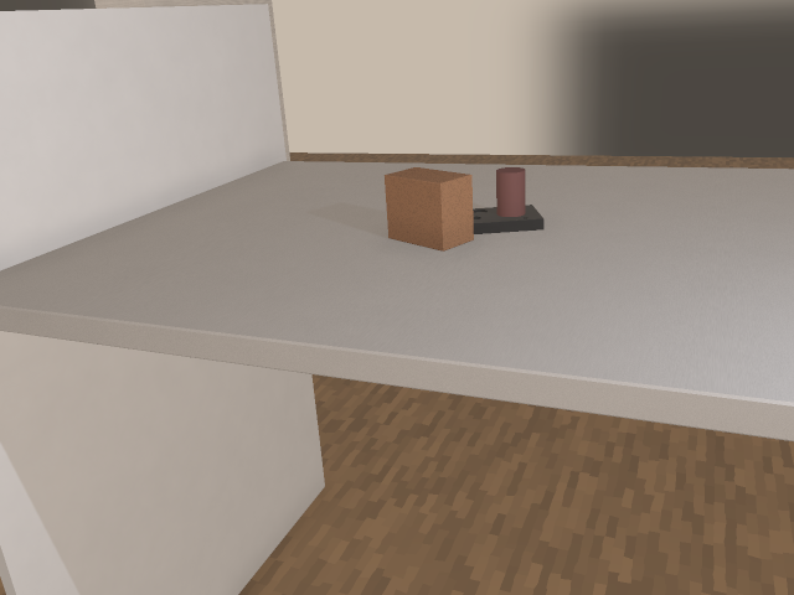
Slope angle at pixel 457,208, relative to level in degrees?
90
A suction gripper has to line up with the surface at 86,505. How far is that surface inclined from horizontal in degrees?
90
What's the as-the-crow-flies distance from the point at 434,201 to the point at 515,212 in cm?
13
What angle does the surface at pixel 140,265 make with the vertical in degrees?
90
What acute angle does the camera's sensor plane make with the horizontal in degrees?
69
